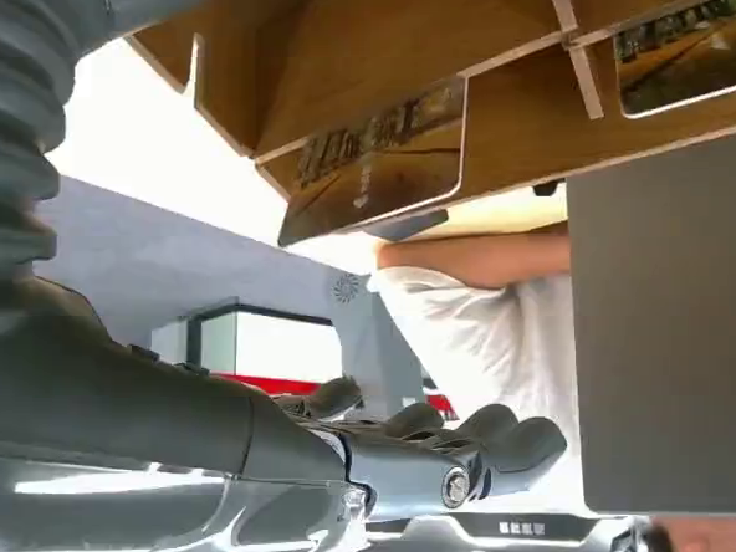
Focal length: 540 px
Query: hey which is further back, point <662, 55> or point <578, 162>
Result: Point <578, 162>.
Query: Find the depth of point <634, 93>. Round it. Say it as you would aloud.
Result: Ten centimetres.
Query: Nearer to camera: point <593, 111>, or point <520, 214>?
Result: Point <593, 111>.
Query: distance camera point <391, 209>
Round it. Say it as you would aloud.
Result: Thirteen centimetres.
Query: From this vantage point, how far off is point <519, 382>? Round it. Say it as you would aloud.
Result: Fifty-three centimetres.
